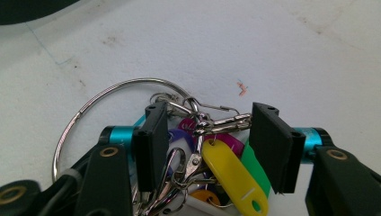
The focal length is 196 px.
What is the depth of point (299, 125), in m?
0.13
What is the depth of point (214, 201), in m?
0.11
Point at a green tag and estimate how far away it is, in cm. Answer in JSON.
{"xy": [256, 173], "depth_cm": 10.8}
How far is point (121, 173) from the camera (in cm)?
5.5
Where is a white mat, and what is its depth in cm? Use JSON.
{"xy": [269, 49], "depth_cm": 15.7}
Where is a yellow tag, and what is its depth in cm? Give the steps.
Location: (233, 177)
Opposite edges: (223, 188), (246, 170)
Size in pixels = √((246 − 223)² + (188 − 170)²) = 29 px
Actual size ≈ 1.6 cm
Depth = focal length × actual size ÷ size in pixels = 196 × 1.6 ÷ 29 = 10.8 cm
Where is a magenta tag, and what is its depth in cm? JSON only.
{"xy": [236, 145], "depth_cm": 12.0}
